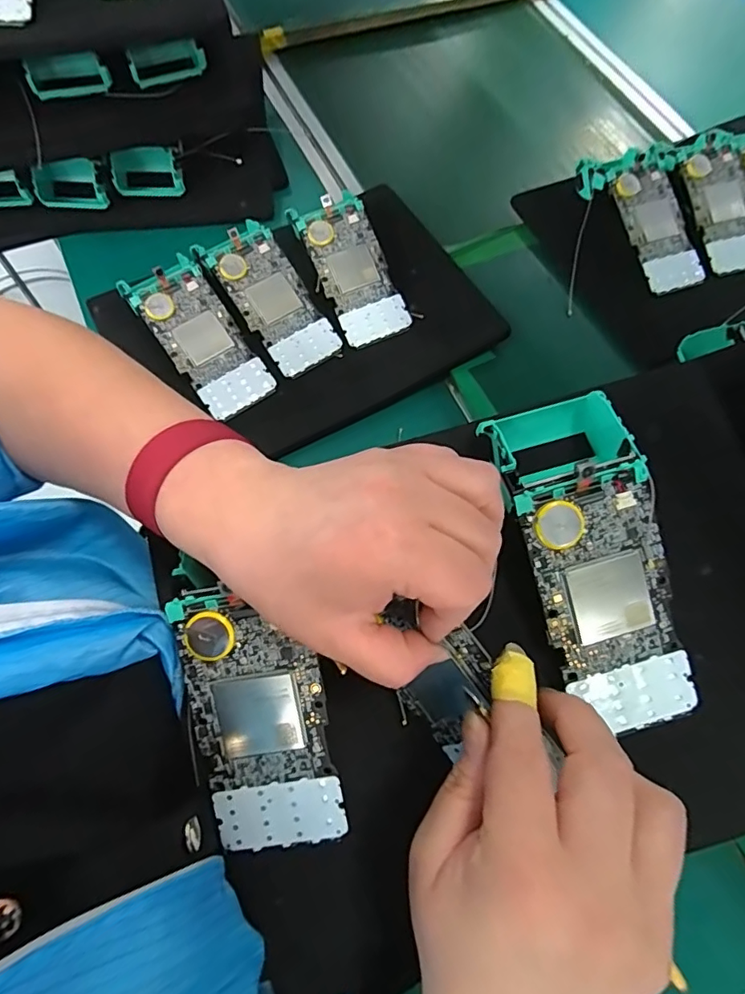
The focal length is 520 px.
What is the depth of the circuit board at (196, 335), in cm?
47.5
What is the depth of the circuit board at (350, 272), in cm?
50.5
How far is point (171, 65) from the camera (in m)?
0.484
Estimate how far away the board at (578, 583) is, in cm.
27.1
